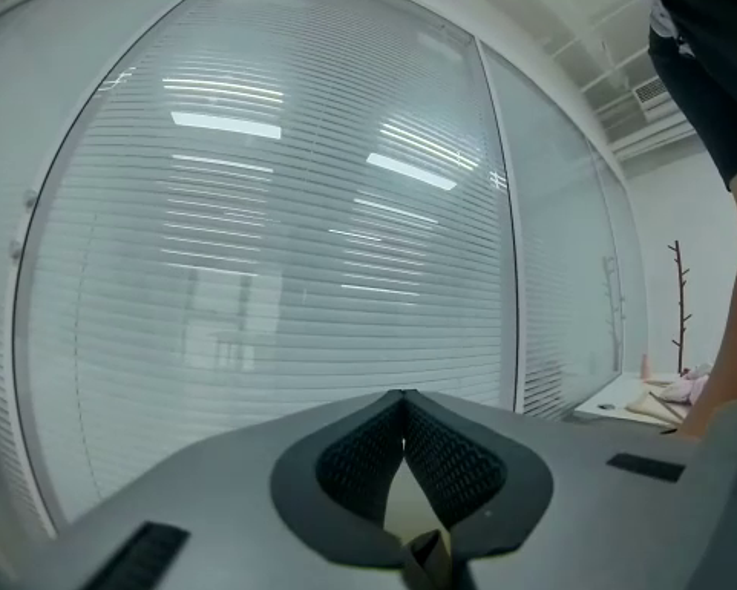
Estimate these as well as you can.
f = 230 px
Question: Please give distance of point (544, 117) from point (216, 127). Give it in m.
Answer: 1.397 m

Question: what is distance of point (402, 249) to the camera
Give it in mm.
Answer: 447 mm

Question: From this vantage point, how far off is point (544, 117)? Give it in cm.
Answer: 78.0 cm

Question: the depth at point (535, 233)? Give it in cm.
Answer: 60.3 cm

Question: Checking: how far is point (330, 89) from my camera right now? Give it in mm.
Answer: 416 mm

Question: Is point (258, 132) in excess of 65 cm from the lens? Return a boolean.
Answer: false

